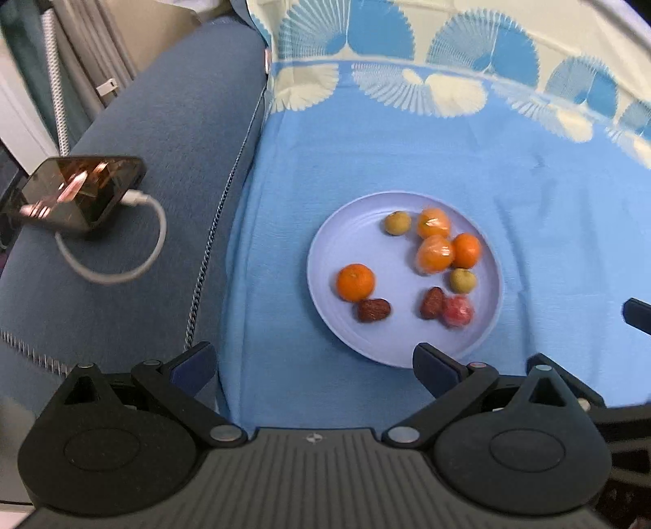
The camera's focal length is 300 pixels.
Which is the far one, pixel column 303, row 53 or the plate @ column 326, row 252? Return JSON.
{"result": "pixel column 303, row 53"}

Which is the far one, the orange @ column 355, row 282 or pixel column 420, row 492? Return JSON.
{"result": "orange @ column 355, row 282"}

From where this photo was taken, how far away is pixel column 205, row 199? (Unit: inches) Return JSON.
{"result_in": 11.3}

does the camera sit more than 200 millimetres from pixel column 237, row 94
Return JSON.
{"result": true}

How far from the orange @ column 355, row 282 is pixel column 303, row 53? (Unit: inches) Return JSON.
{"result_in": 18.3}

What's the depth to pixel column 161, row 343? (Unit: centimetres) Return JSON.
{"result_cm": 20.5}

